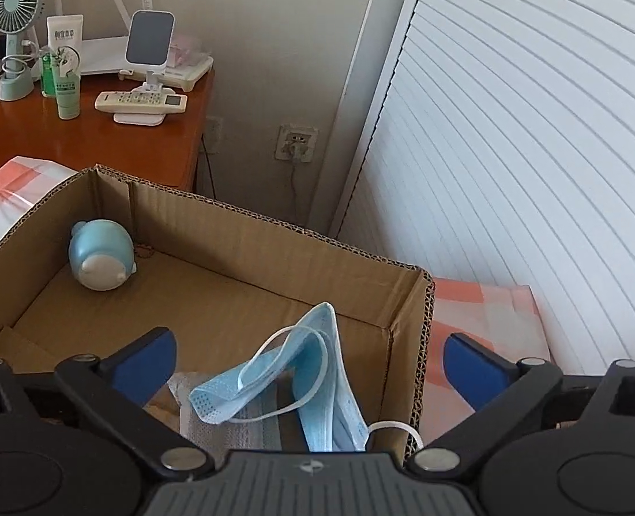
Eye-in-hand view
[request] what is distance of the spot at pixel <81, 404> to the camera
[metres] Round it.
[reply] Roughly 0.07 metres
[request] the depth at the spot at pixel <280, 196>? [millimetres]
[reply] Roughly 1045 millimetres
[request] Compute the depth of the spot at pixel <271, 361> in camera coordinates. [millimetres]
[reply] Roughly 198 millimetres
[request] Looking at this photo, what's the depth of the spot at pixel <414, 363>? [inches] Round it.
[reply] Roughly 9 inches
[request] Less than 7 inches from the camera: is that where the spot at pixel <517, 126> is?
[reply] No
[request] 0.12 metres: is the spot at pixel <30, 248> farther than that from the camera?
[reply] Yes
